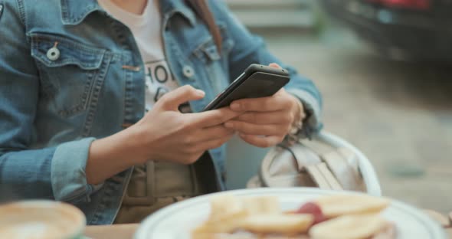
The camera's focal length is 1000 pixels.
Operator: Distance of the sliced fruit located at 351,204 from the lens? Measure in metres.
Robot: 1.031 m.
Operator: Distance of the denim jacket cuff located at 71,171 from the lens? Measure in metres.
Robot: 1.270 m.
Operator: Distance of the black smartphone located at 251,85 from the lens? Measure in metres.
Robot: 1.262 m.
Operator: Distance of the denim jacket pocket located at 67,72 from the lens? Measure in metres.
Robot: 1.372 m.
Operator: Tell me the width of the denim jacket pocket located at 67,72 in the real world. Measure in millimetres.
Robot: 115 mm.
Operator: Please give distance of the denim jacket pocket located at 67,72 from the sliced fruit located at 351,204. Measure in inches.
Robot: 20.0 in.
